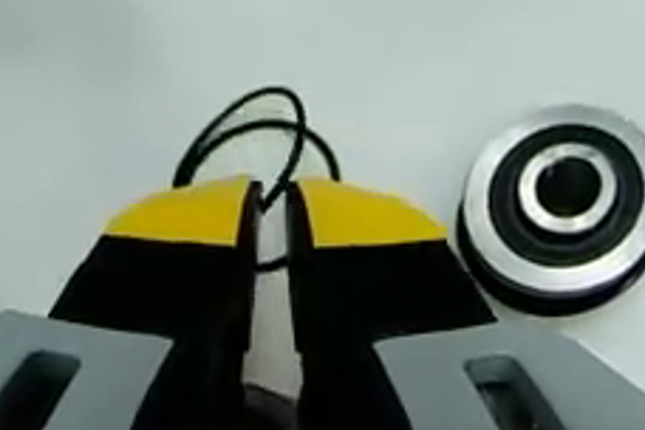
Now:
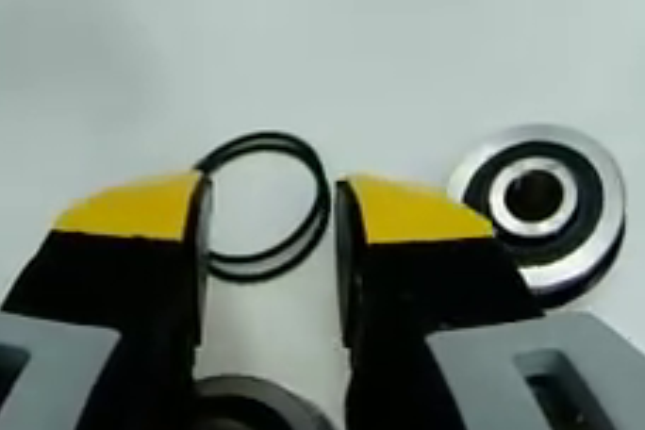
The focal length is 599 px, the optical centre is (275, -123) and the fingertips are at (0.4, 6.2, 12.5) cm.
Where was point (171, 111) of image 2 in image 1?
[171, 81]
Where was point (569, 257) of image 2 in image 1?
[608, 255]
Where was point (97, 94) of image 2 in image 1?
[94, 66]
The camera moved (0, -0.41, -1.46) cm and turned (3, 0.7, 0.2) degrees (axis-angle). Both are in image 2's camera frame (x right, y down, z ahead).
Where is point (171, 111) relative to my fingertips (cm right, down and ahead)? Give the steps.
Match in image 1: (171, 81)
Lens distortion: too large to triangulate
Depth ≈ 18.5 cm
Right of the camera ≈ -3.4 cm
Down from the camera ≈ 7.7 cm
From the fingertips = (right, down, depth) − fingertips = (-3.4, 7.7, 18.5) − (0.4, 6.2, 12.5) = (-3.8, 1.5, 6.0) cm
Between the fingers? no
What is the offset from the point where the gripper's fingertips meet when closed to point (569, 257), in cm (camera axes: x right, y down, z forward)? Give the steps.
Match in image 1: (608, 255)
Lens distortion: too large to triangulate
Depth ≈ 9.2 cm
Right of the camera ≈ 5.9 cm
Down from the camera ≈ 7.6 cm
From the fingertips = (right, down, depth) − fingertips = (5.9, 7.6, 9.2) − (0.4, 6.2, 12.5) = (5.5, 1.4, -3.3) cm
Between the fingers? no
